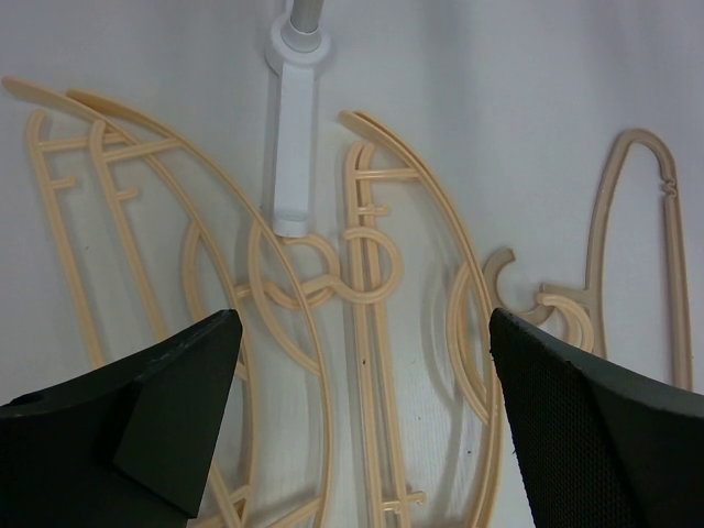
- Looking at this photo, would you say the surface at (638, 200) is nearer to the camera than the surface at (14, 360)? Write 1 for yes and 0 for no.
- 0
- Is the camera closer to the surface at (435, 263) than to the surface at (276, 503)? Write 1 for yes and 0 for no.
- 0
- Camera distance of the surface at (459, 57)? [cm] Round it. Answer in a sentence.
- From the look of it, the surface at (459, 57) is 45 cm from the camera.
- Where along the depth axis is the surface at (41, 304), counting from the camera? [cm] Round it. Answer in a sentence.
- From the lens, the surface at (41, 304) is about 31 cm away.
